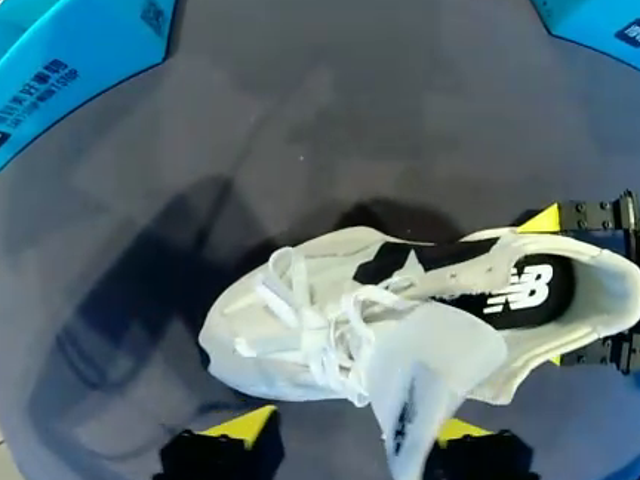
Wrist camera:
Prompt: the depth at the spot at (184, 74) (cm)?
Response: 25.3 cm

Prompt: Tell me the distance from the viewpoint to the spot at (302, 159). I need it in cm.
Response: 24.0 cm

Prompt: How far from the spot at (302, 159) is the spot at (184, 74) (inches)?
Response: 6.1 in

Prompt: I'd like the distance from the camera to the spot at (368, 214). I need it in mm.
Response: 235 mm

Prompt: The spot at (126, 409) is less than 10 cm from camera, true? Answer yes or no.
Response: no

